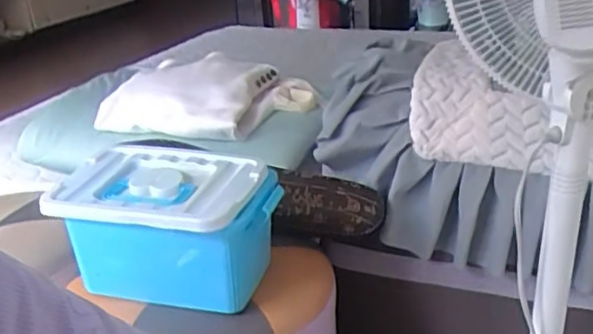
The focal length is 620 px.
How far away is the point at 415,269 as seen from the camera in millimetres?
971

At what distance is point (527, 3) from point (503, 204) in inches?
11.65

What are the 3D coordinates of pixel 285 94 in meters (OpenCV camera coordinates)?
(-0.020, -0.135, 1.152)

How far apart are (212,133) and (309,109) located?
7.38 inches

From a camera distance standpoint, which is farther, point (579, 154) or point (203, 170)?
point (203, 170)

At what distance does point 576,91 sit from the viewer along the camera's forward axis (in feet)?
2.08

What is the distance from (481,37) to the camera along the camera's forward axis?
2.520 feet

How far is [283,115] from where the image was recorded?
3.555 ft

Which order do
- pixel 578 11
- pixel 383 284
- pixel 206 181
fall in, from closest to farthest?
pixel 578 11 < pixel 206 181 < pixel 383 284

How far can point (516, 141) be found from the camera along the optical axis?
2.682 feet

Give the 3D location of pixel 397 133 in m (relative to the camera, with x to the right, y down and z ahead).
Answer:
(0.143, -0.047, 0.871)

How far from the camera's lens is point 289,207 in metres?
0.89

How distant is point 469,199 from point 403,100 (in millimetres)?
169

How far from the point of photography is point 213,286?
713 millimetres

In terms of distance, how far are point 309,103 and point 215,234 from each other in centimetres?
48.9

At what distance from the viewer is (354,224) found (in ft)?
2.82

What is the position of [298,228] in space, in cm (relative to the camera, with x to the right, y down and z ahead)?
(0.3, 9.1, 91.2)

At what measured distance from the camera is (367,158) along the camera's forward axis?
35.18 inches

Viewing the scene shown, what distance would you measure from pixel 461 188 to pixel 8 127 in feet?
2.98

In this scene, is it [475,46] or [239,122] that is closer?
[475,46]

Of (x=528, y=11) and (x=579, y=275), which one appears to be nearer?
(x=528, y=11)

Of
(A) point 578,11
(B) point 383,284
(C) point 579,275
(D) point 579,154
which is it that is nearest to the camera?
(A) point 578,11

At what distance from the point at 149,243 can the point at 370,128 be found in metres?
0.36
